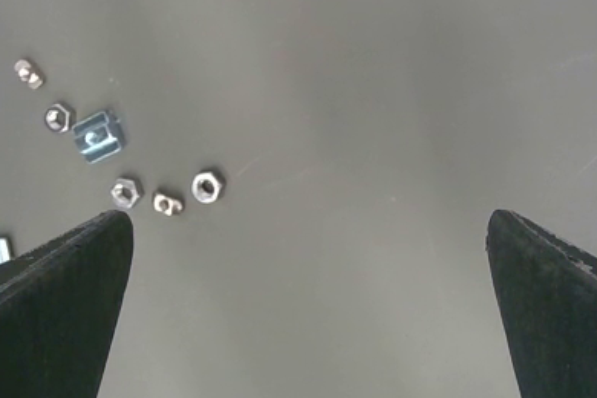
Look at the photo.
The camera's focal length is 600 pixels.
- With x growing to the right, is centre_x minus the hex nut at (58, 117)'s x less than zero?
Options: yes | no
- no
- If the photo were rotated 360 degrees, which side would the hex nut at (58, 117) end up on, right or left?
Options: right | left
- left
